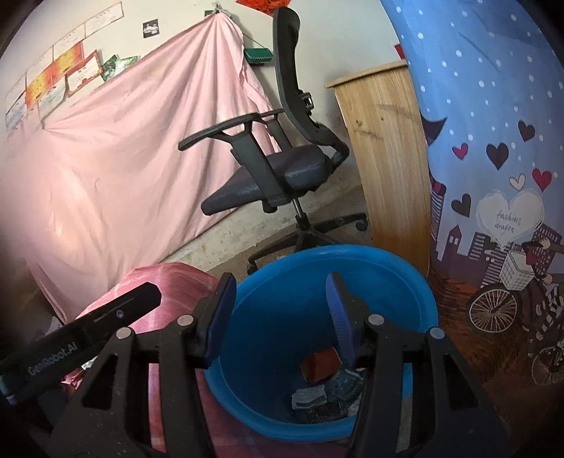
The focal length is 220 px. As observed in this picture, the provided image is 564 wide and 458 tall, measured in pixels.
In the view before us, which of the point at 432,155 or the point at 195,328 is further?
the point at 432,155

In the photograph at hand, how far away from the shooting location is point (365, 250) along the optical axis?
0.285m

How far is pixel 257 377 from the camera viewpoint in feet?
0.859

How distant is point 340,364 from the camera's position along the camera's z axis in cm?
35.4

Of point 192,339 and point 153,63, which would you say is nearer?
point 192,339

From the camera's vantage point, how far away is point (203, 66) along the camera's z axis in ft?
2.953

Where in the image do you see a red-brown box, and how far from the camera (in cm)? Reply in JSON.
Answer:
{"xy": [321, 363], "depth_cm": 36.6}

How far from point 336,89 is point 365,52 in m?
1.355

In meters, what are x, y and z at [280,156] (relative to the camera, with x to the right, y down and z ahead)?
(0.012, -0.274, 0.842)

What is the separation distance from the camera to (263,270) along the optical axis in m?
0.324

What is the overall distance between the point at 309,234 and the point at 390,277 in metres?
0.626

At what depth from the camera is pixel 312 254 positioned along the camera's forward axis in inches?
12.81

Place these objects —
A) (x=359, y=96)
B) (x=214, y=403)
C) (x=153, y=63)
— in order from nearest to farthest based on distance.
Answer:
(x=214, y=403)
(x=359, y=96)
(x=153, y=63)

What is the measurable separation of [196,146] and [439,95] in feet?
3.583

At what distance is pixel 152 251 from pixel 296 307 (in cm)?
105.6

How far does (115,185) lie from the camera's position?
91.1 cm

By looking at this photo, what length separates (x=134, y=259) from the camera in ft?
3.437

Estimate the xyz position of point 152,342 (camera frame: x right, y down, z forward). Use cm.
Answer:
(-4.7, 4.4, 6.2)

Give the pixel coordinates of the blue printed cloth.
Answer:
(508, 218)
